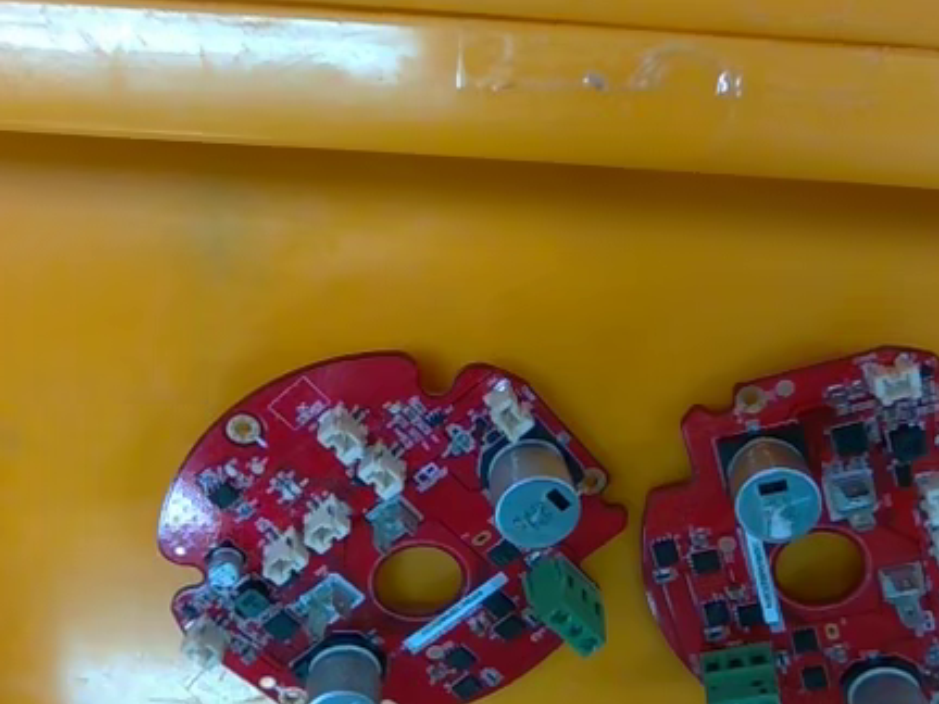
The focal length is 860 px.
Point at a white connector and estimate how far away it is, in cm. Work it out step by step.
Location: (324, 522)
Opposite edges: (305, 544), (345, 504)
Size in the image = √((345 − 305)² + (544 − 504)²) = 57 px
Real size ≈ 1.1 cm
Distance = focal length × real size / size in the image = 860 × 1.1 / 57 = 16.6 cm
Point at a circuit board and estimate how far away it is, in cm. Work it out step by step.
Location: (292, 518)
Opposite edges: (162, 518), (596, 548)
Size in the image = √((596 − 162)² + (548 − 518)²) = 435 px
Real size ≈ 9.2 cm
Distance = focal length × real size / size in the image = 860 × 9.2 / 435 = 18.2 cm
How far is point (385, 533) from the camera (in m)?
0.174
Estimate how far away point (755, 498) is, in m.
0.162
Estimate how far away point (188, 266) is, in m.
0.166
